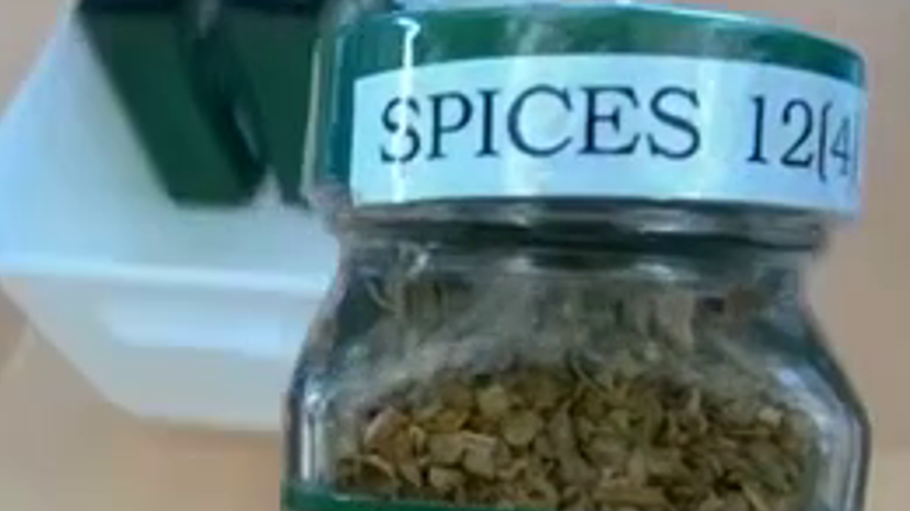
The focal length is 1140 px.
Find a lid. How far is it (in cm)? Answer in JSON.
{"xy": [558, 99], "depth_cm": 7.3}
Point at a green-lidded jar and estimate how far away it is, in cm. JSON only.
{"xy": [575, 467], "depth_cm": 7.5}
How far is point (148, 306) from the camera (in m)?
0.28
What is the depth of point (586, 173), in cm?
7.3
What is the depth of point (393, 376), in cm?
7.8
